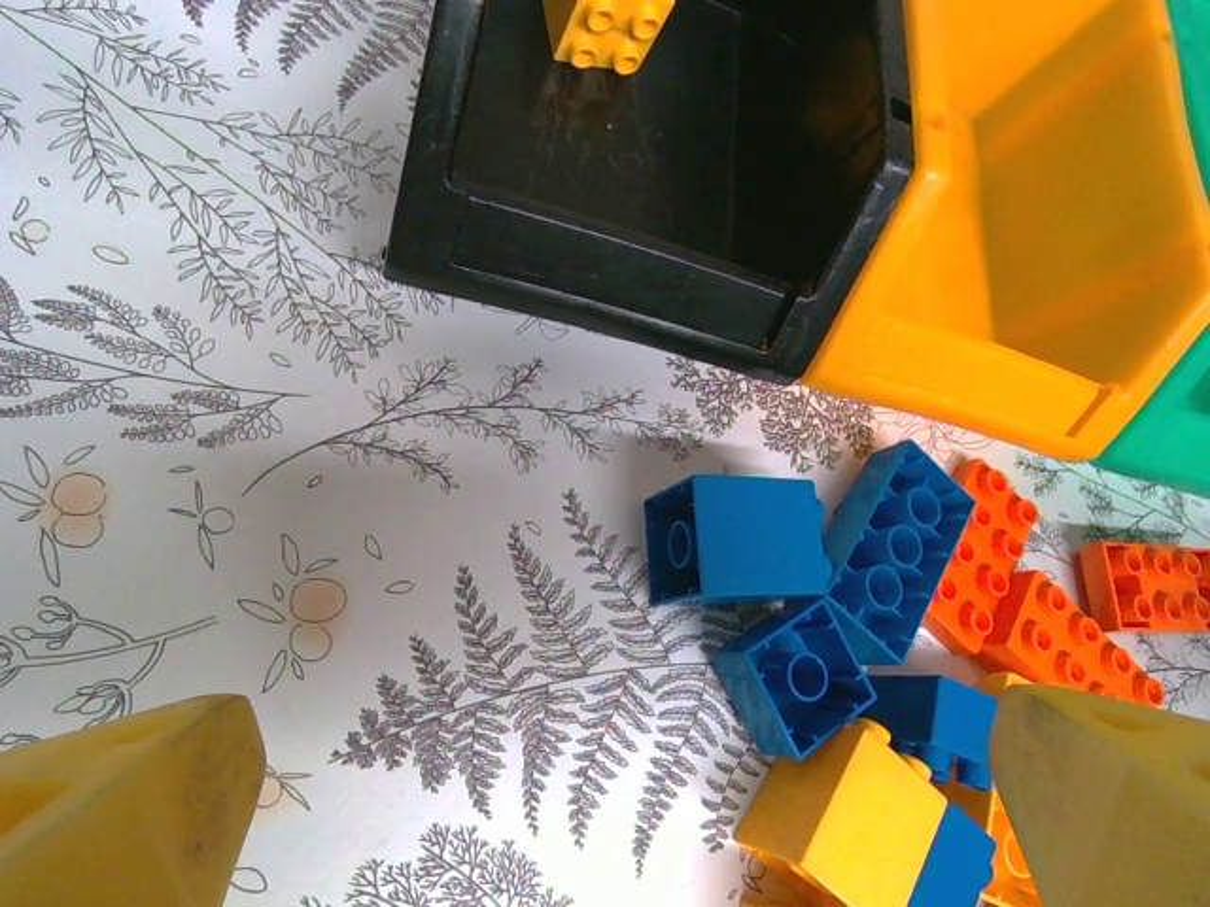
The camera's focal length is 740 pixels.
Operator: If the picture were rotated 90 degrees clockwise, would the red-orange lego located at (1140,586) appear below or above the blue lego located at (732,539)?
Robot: below
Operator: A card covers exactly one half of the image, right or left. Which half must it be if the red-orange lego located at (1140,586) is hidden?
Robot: right
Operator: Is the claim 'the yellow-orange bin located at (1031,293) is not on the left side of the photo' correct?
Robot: yes
